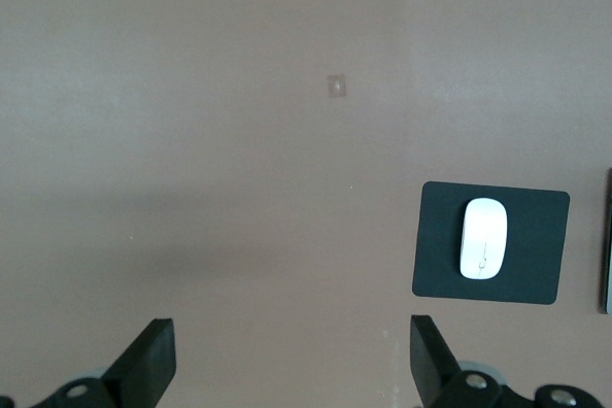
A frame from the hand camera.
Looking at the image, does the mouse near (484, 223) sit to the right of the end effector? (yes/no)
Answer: Yes.
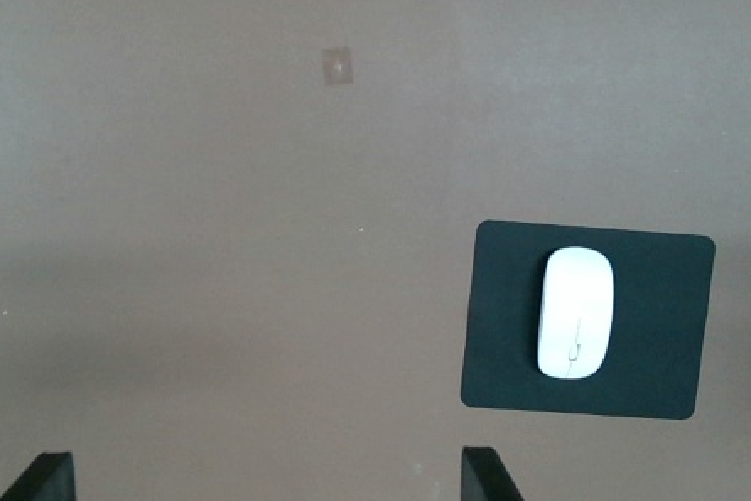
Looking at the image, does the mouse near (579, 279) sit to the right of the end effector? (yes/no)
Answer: Yes.
